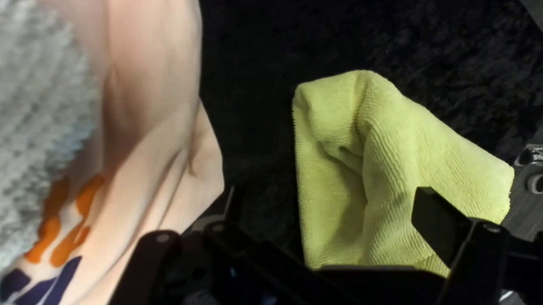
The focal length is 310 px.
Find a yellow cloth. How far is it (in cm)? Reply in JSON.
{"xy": [395, 161], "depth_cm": 17.5}
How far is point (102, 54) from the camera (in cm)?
12.8
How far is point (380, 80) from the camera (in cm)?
18.1
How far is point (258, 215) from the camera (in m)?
0.21
